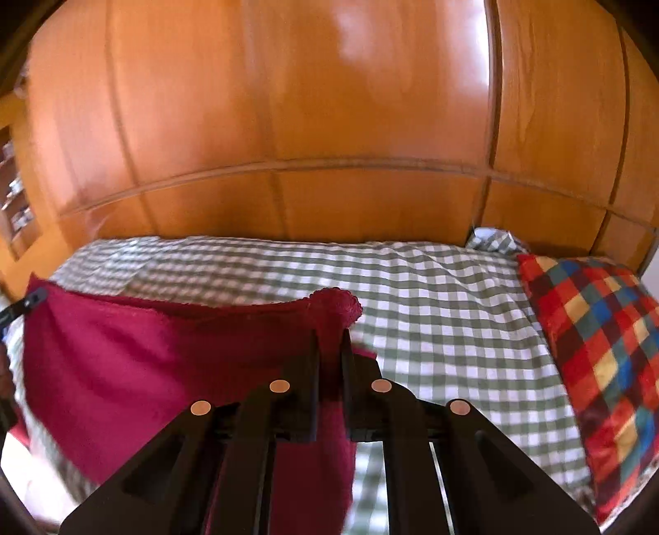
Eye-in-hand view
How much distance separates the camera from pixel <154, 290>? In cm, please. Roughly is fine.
39 centimetres.
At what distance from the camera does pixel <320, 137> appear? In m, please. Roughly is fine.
0.39 metres.
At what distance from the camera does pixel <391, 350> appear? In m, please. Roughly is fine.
0.29 metres.
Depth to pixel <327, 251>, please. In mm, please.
434 millimetres.
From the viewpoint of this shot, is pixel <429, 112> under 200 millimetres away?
No.
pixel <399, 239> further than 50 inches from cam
No.
